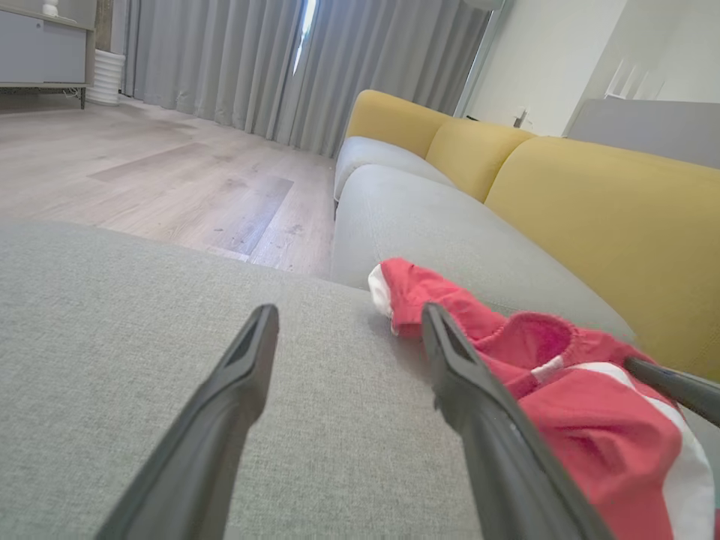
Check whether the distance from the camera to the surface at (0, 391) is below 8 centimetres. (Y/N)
N
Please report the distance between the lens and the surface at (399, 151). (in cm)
around 225.6 centimetres
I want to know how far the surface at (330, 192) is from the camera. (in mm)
around 2331 millimetres
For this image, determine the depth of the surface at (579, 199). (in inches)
around 41.8 inches
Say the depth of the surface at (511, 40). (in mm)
around 2631 millimetres
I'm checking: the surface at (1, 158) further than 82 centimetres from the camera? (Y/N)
Y
